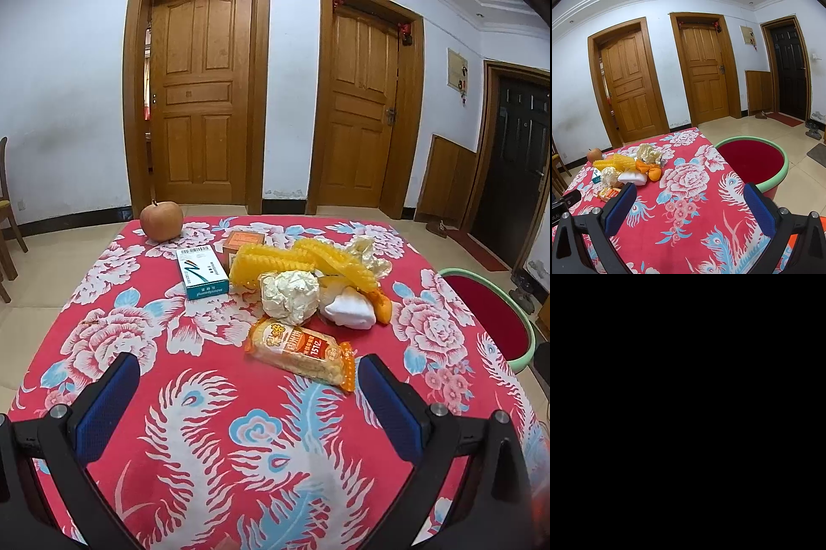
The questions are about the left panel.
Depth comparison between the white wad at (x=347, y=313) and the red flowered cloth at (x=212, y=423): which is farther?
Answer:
The more distant is the white wad.
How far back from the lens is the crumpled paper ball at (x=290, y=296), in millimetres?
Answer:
223 mm.
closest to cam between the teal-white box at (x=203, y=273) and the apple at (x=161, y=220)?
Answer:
The teal-white box is closer to the camera.
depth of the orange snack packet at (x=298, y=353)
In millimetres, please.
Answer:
Around 207 mm.
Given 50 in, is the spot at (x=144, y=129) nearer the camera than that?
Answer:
Nope.
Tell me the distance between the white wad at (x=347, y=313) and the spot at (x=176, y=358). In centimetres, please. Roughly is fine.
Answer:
roughly 16 cm
